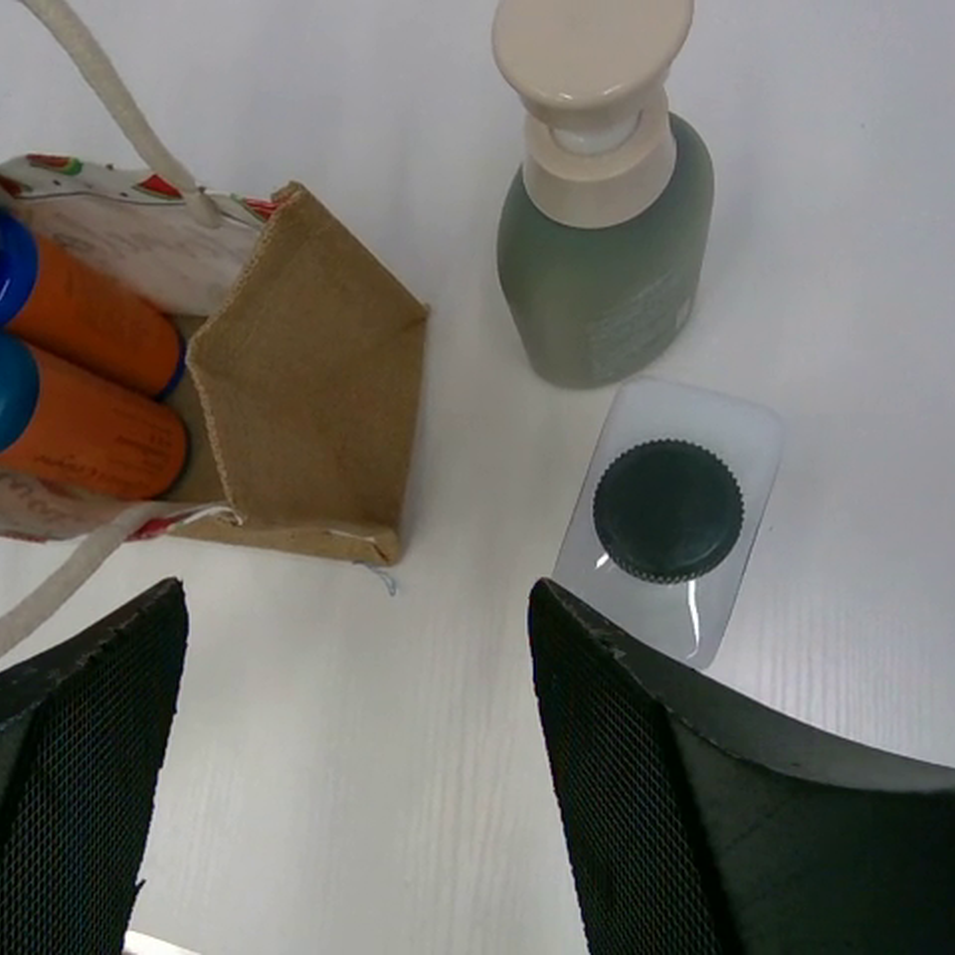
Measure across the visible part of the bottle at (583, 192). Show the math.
Actual size ≈ 7.1 cm
Endpoints: (508, 194), (713, 190)
Size in pixels = sqrt((713 - 508)^2 + (194 - 190)^2) = 205 px
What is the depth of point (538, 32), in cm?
19.3
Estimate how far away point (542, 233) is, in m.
0.260
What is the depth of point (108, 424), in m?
0.365
